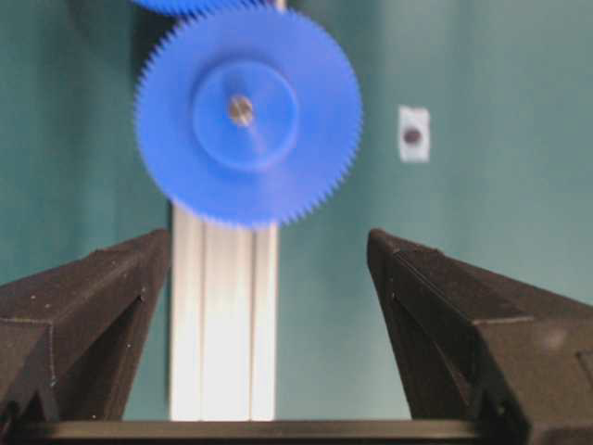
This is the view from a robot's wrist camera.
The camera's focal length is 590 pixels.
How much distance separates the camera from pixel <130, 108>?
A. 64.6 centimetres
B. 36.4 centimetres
B
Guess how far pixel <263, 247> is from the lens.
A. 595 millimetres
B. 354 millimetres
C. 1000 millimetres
B
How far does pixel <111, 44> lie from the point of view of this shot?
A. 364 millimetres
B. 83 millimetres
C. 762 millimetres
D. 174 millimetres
A
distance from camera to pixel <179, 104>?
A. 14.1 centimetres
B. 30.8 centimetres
B
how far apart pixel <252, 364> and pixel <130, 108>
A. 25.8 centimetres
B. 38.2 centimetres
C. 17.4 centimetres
C
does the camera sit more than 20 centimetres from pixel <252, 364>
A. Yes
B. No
A
